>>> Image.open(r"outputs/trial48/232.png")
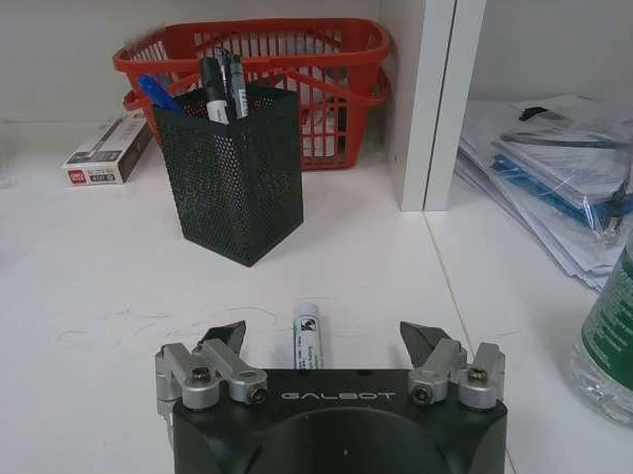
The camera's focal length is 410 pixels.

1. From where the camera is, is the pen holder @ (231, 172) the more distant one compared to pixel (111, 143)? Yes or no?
No
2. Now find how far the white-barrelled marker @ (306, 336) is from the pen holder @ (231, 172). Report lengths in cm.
Approximately 11.0 centimeters
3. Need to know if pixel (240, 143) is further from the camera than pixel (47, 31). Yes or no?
No
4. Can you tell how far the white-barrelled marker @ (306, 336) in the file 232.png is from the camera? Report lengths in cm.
Approximately 22.8 centimeters
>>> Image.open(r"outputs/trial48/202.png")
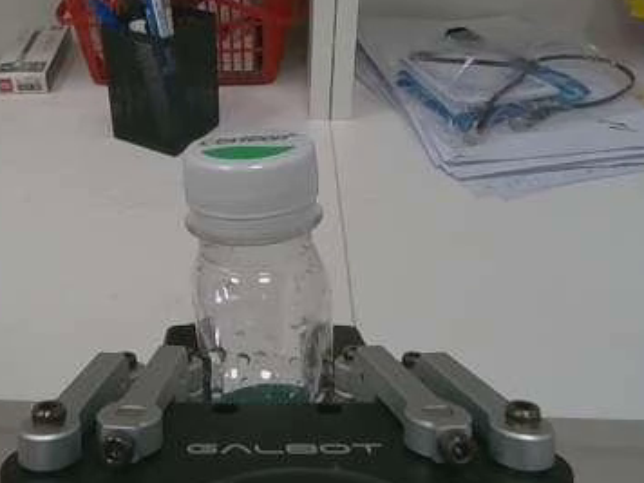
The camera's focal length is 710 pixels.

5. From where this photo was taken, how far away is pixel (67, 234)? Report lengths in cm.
Approximately 50.2 centimeters
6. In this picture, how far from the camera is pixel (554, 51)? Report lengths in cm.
Approximately 73.6 centimeters
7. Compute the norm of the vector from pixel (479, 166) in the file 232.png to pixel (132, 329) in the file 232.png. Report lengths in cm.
Approximately 31.9 centimeters
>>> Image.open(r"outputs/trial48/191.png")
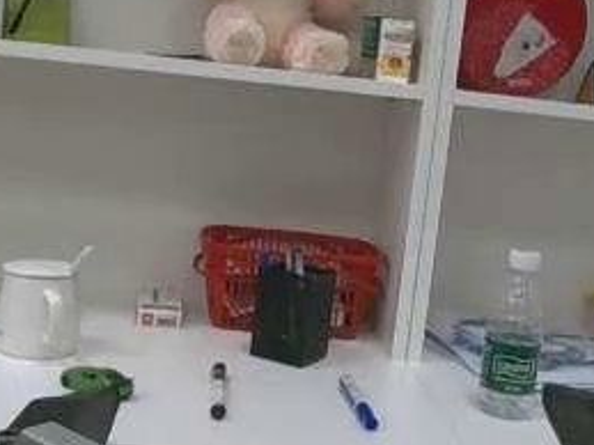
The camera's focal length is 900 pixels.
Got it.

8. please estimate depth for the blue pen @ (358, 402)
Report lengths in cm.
Approximately 91.3 centimeters
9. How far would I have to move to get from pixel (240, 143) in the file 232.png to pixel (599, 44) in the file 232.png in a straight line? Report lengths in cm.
Approximately 48.3 centimeters
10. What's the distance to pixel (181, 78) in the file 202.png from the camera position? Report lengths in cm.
Approximately 56.7 centimeters
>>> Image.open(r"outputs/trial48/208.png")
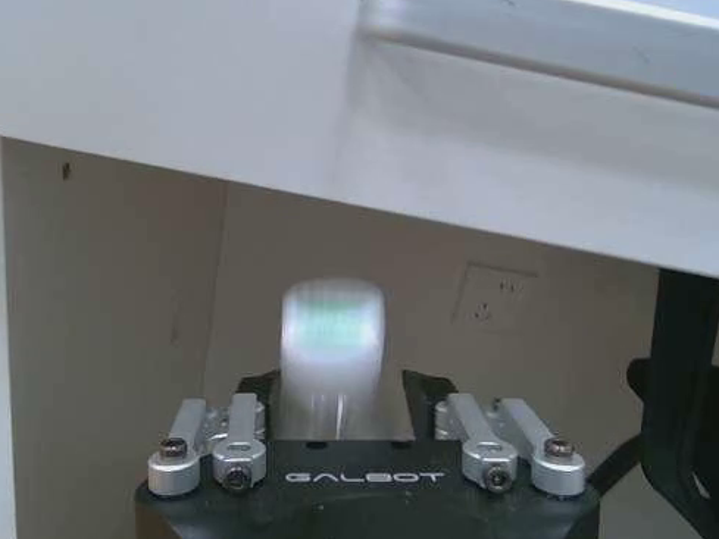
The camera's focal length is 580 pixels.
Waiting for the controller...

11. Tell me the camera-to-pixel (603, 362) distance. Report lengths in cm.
Approximately 73.9 centimeters
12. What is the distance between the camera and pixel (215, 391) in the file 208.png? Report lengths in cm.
Approximately 76.5 centimeters
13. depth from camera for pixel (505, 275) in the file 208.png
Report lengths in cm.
Approximately 69.7 centimeters
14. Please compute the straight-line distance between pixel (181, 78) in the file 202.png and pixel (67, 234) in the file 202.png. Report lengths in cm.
Approximately 16.1 centimeters
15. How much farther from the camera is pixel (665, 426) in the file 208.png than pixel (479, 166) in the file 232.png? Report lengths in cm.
7.6 centimeters
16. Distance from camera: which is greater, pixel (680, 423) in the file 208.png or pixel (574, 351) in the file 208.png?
Pixel (574, 351) in the file 208.png
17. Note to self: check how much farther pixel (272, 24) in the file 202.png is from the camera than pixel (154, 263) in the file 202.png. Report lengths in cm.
Approximately 18.0 centimeters
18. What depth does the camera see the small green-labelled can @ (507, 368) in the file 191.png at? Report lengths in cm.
Approximately 93.4 centimeters
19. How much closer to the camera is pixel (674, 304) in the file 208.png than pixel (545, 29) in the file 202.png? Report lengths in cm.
35.3 centimeters
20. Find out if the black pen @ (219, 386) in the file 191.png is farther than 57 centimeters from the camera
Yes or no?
Yes
